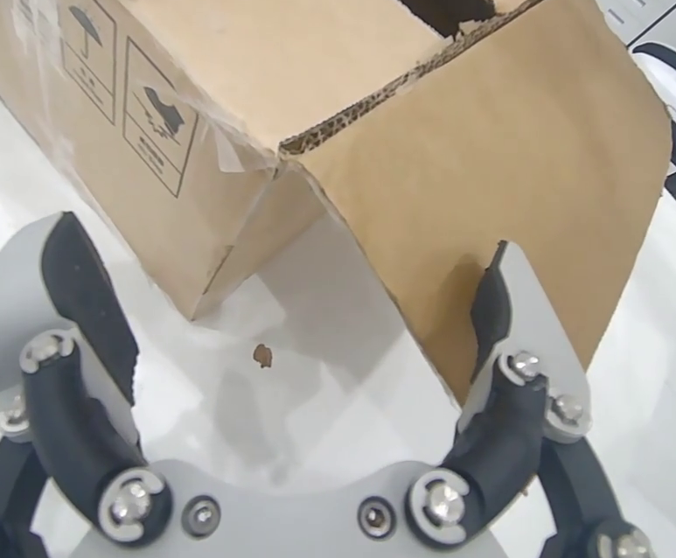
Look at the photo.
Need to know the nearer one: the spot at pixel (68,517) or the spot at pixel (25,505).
The spot at pixel (25,505) is closest.
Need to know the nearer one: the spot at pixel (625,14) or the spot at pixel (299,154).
The spot at pixel (299,154) is closest.
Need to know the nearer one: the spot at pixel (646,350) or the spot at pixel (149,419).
The spot at pixel (149,419) is closest.
